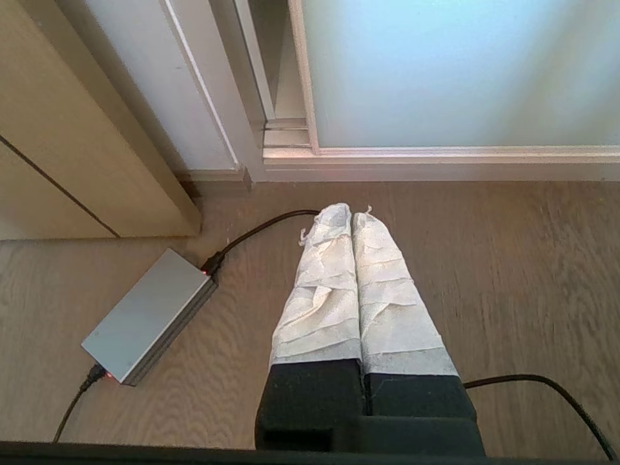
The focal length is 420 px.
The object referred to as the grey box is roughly 0.204 m long.
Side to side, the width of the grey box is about 0.109 m.
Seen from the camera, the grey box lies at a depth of 0.658 m.
